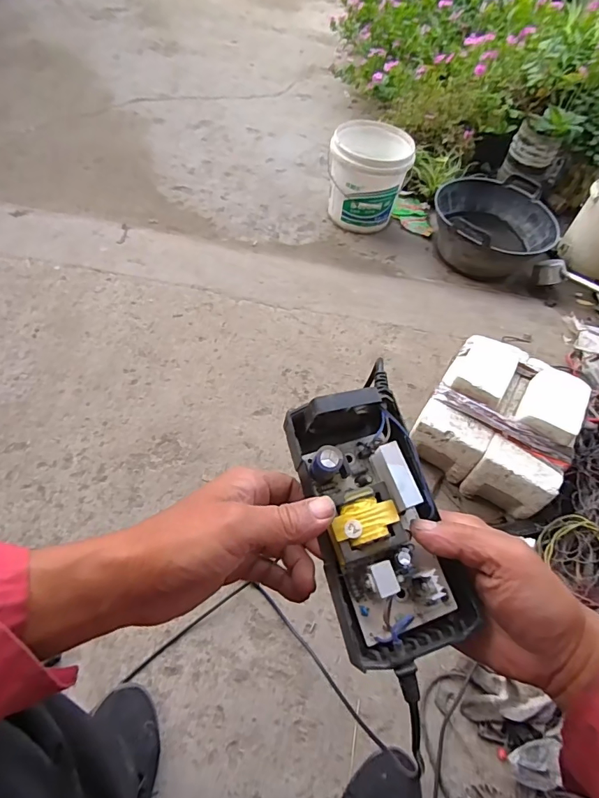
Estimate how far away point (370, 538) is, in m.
0.26
